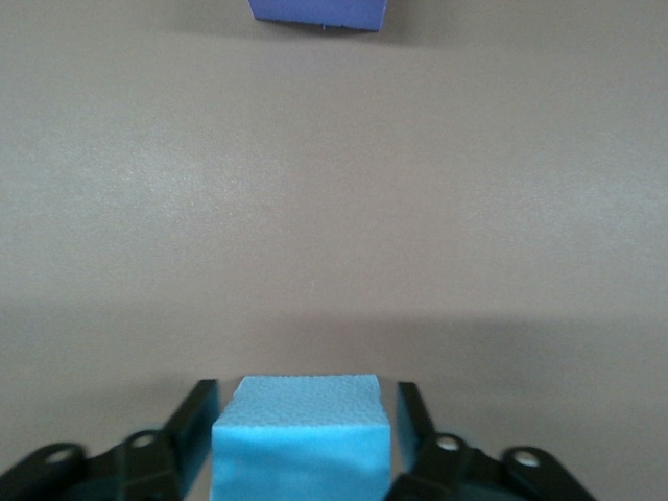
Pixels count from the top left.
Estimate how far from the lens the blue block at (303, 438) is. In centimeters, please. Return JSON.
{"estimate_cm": 12.5}
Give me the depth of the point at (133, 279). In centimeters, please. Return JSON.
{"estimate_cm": 18.3}
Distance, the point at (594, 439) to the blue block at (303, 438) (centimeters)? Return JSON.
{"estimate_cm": 14.6}
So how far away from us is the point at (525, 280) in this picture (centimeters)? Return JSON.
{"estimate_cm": 18.6}
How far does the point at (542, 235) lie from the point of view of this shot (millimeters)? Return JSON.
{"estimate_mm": 187}
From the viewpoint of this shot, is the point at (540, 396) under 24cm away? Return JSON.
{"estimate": true}
